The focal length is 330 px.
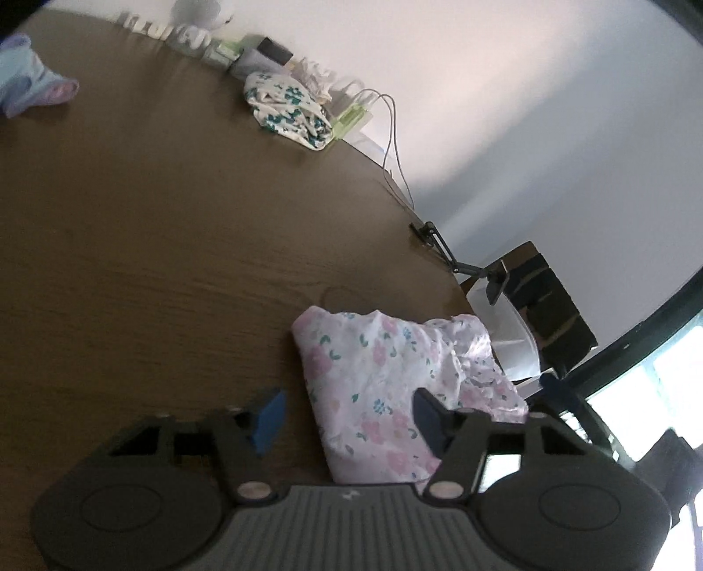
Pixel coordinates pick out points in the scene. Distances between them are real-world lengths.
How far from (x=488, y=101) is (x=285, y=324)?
0.88 m

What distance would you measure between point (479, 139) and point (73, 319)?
1.00m

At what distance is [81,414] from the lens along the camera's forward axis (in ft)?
0.30

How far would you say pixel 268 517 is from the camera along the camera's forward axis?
0.05 meters

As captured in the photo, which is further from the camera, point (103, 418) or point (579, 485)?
point (103, 418)

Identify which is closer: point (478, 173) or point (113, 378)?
point (113, 378)

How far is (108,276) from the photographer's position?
131mm

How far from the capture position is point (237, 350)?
0.17m

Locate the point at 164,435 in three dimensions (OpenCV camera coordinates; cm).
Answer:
(-5.0, 3.2, 7.4)

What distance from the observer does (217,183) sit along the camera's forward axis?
0.796 ft

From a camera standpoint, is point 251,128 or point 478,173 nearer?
point 251,128

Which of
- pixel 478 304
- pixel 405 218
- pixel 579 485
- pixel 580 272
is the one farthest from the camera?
pixel 580 272

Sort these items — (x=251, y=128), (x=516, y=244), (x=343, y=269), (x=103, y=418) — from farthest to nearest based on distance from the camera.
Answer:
(x=516, y=244), (x=251, y=128), (x=343, y=269), (x=103, y=418)

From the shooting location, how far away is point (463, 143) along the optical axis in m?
0.81

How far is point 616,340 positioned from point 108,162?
1395 mm

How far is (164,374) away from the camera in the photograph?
12.9cm

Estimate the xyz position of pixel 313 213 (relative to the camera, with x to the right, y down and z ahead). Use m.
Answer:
(-0.040, -0.109, 0.332)

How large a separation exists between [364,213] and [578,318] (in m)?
0.75

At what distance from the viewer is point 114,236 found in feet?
0.48

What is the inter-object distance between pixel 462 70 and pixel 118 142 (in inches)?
30.80

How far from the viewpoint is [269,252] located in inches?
9.40

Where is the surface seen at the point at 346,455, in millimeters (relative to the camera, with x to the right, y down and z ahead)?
(-3, 70, 157)

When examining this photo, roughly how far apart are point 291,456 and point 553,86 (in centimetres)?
111.1
